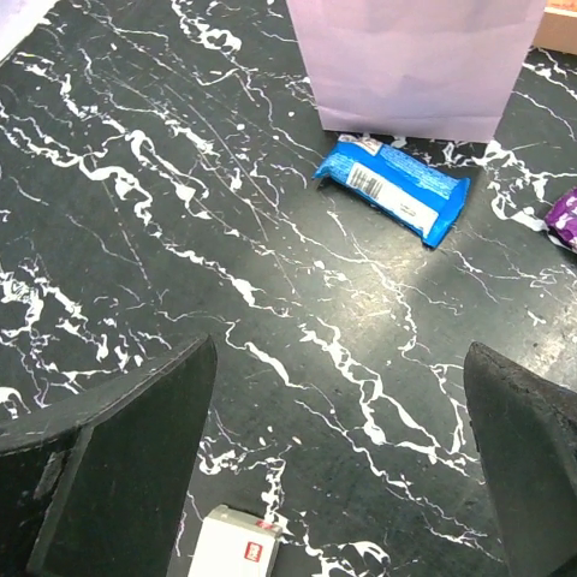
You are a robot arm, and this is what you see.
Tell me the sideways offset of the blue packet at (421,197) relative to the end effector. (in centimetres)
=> right by 6.5 cm
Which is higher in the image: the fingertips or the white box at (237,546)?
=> the fingertips
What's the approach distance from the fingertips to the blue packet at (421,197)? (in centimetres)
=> around 22.9 cm
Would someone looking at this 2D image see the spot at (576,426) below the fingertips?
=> yes
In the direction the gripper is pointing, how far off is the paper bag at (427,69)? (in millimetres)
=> around 241 mm
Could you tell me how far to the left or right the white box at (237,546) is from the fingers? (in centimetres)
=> left by 7.4 cm
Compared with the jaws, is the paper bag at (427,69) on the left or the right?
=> right
